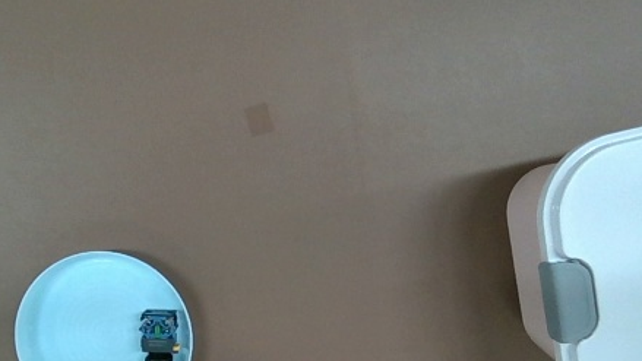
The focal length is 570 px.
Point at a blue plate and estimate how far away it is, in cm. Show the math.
Position in the image: (82, 358)
Endpoints: (15, 337), (192, 337)
Span in pixels = 192 − 15 = 177 px
Physical span ≈ 18.3 cm
Depth = focal length × physical span / span in pixels = 570 × 18.3 / 177 = 58.9 cm
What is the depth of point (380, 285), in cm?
58.7
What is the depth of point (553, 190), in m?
0.43
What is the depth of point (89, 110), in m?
0.57
